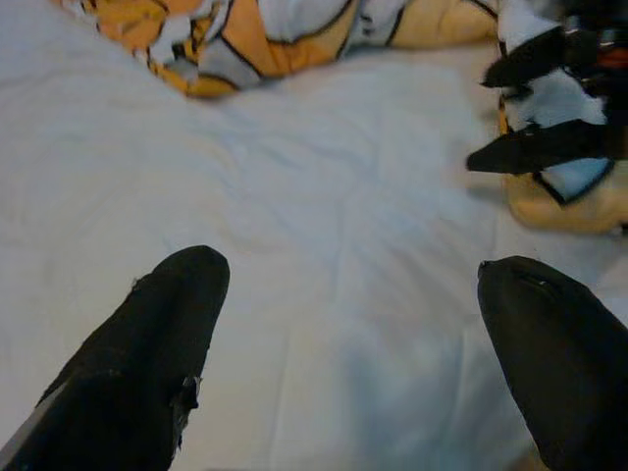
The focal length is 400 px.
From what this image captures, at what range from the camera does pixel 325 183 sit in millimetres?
346

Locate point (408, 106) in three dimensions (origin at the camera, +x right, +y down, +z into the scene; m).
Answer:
(0.084, -0.119, 0.368)

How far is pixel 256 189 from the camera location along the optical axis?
359 mm

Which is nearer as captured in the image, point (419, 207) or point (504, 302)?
point (504, 302)

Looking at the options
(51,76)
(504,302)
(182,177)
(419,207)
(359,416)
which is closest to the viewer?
(504,302)

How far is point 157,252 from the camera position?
1.143 ft

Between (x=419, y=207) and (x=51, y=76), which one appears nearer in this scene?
(x=419, y=207)

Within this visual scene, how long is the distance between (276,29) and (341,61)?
0.07 metres

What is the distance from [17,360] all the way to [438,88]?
42.6cm

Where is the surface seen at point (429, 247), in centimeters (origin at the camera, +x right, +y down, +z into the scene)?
(8.5, 0.8, 30.3)

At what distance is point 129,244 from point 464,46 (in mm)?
365

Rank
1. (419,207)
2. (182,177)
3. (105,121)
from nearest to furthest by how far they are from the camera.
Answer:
(419,207) → (182,177) → (105,121)

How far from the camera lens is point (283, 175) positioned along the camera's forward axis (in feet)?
1.18

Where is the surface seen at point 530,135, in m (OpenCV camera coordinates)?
(0.133, -0.063, 0.249)

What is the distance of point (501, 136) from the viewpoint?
0.27 meters

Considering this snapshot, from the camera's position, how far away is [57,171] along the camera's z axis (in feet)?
1.42

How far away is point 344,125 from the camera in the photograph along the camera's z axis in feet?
1.23

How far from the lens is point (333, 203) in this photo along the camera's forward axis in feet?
1.10

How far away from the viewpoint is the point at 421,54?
39.6cm

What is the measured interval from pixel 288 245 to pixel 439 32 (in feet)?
0.82

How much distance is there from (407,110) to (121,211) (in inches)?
11.15

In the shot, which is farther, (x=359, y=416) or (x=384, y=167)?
(x=384, y=167)

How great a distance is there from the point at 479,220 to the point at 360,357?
0.450 feet
